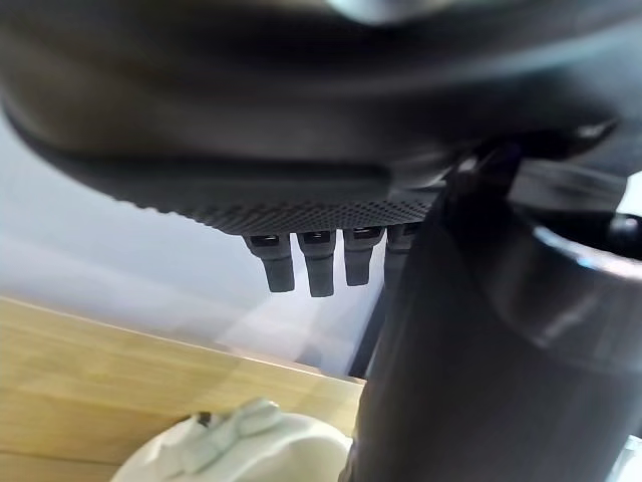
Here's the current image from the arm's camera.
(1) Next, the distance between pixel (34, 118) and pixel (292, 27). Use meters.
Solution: 0.043 m.
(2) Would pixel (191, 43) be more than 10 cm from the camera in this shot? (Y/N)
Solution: N.
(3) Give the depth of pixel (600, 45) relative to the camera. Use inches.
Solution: 1.7 in.
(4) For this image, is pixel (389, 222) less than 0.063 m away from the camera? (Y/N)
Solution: N.
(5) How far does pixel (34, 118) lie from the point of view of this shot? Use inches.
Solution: 1.8 in.
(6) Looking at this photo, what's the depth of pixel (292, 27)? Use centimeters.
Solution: 4.0 cm.
